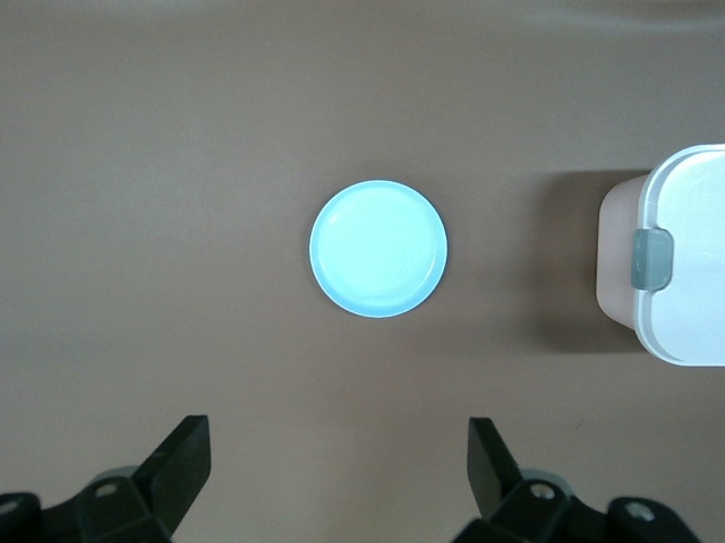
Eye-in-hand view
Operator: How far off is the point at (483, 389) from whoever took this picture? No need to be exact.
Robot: ~25 in
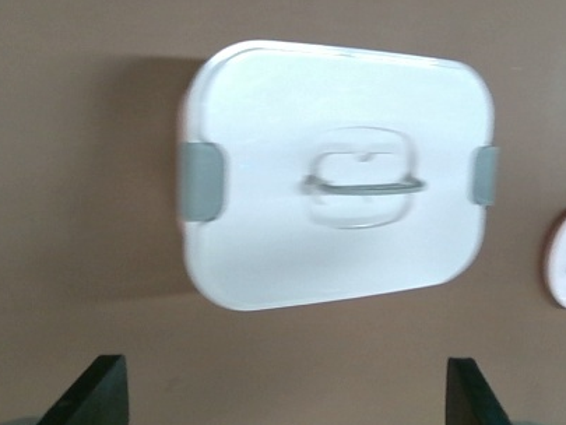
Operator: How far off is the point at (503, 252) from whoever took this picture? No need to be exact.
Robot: ~32 in
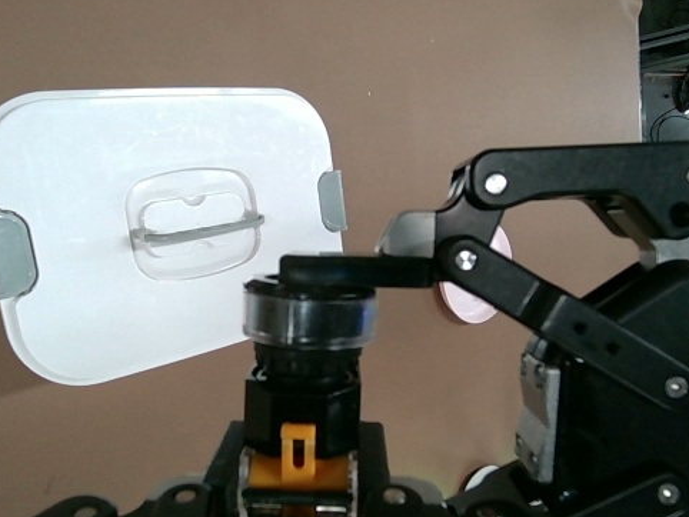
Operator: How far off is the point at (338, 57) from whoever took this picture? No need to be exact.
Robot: ~30 in
